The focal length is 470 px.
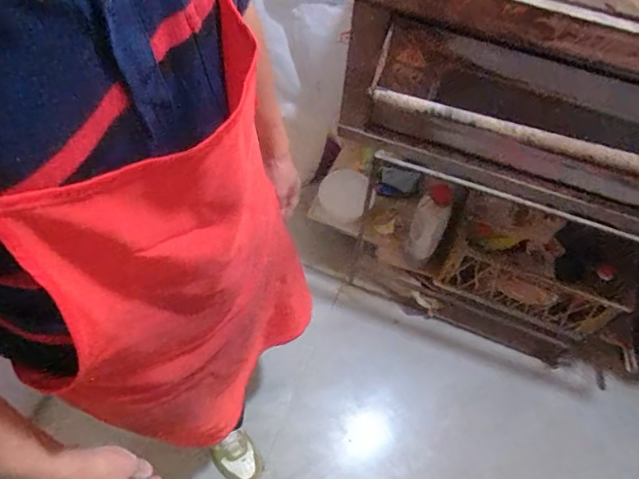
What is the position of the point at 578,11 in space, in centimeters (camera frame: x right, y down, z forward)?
(32.3, -28.4, 58.6)

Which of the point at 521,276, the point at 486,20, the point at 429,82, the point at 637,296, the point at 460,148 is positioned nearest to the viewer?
the point at 486,20

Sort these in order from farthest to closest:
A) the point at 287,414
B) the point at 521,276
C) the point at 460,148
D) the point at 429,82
1. the point at 287,414
2. the point at 521,276
3. the point at 460,148
4. the point at 429,82

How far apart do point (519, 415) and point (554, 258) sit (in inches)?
20.31

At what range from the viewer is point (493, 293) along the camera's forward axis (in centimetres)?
128.4

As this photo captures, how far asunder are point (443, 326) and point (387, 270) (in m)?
0.265

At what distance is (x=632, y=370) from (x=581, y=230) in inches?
18.28

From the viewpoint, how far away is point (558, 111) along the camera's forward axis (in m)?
0.726

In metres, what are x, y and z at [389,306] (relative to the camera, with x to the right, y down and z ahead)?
(0.228, 0.217, 1.523)

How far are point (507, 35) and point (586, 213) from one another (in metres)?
0.383

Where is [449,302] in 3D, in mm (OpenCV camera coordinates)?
(380, 184, 1372)

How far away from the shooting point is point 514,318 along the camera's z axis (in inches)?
51.95

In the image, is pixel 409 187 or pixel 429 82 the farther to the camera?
pixel 409 187

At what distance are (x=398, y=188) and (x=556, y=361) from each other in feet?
2.309

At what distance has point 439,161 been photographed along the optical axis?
911 mm

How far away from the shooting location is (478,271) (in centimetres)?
127.0

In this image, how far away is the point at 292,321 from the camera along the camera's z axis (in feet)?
2.768

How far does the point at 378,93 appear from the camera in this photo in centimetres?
73.8

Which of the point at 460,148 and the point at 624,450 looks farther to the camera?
the point at 624,450

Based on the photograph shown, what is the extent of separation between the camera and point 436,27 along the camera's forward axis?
692 mm

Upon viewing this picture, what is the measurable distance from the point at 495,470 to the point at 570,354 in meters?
0.397

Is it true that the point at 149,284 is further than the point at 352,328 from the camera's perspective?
No

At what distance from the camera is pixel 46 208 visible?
9.45 inches
